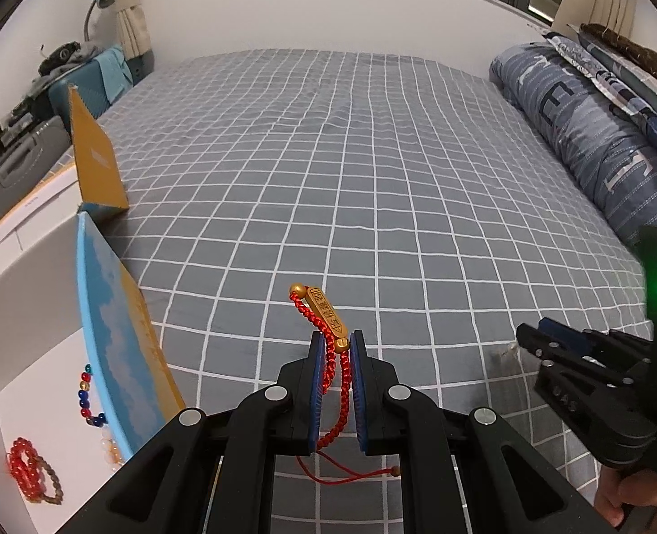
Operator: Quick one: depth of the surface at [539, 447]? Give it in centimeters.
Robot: 15.8 cm
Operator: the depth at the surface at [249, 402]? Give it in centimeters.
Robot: 6.7 cm
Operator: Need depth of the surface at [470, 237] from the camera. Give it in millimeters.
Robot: 315 mm
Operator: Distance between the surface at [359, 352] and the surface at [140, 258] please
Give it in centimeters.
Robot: 28.9 cm
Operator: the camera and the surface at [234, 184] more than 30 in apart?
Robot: no
